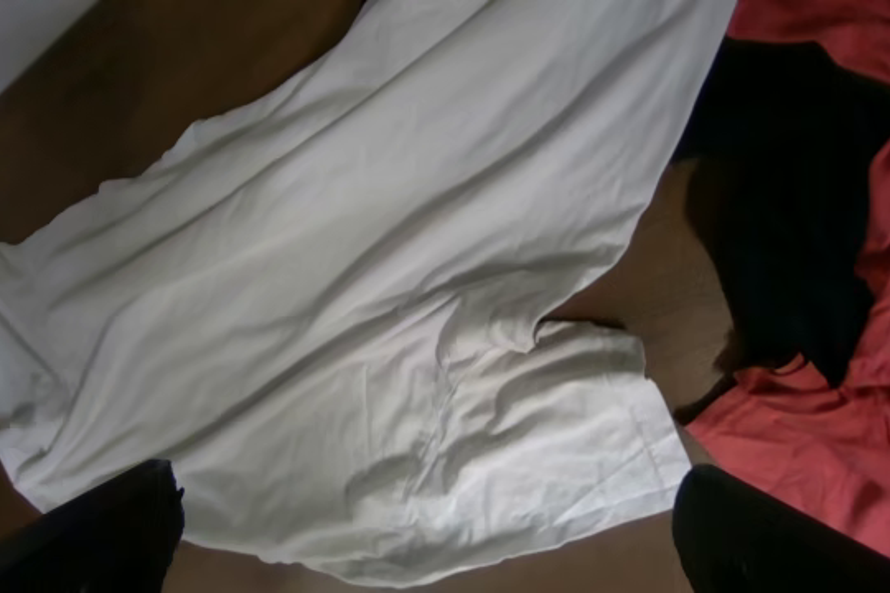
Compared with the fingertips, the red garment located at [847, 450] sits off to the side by 24 cm to the right.
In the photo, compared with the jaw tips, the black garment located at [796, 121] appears higher.
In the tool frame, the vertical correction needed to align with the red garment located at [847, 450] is 14 cm down.
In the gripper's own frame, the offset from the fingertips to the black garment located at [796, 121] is 20 cm to the right, 4 cm up and 23 cm forward.
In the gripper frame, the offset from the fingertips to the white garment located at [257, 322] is 13 cm to the left, 12 cm down and 30 cm forward.
